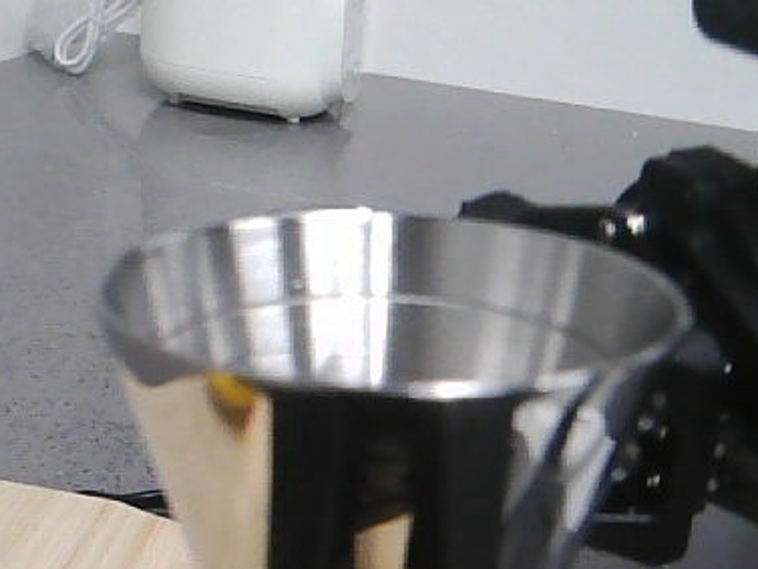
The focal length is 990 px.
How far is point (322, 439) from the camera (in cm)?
6.7
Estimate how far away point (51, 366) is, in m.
0.48
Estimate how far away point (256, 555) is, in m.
0.08
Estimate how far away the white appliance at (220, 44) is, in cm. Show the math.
Physical size ≈ 21.1 cm
Edge pixels: (141, 44), (360, 44)
Size in the image = 360 - 141 = 219 px
Depth = focal length * physical size / size in the image = 990 * 21.1 / 219 = 95.4 cm
